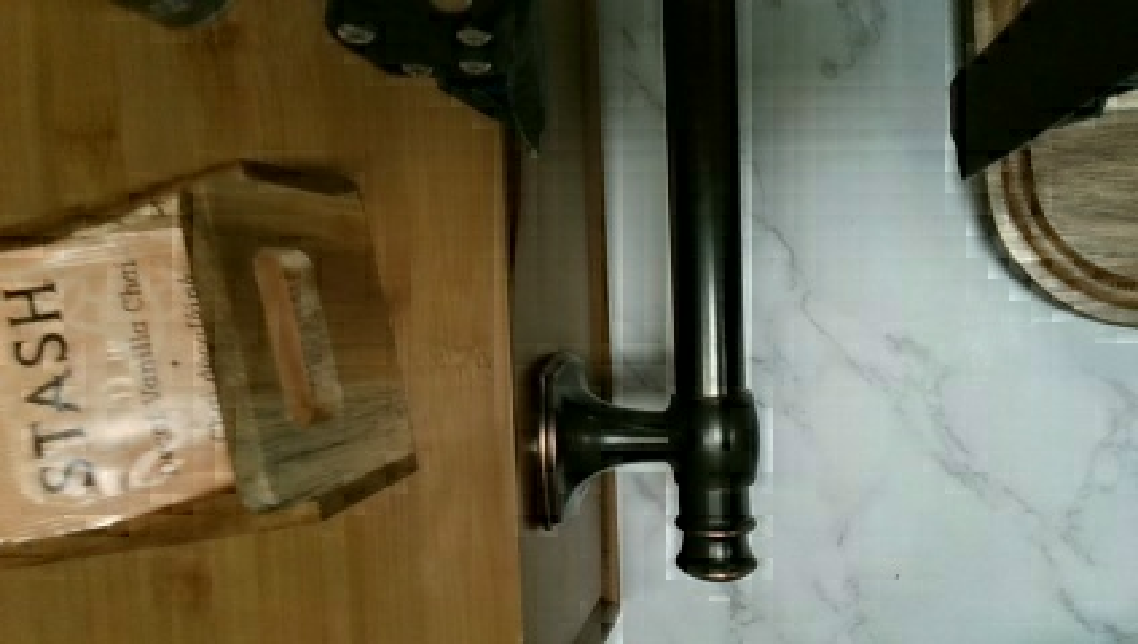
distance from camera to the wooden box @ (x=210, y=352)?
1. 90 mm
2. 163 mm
2
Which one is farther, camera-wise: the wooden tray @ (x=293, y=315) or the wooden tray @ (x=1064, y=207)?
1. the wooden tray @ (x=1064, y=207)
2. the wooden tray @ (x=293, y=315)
1
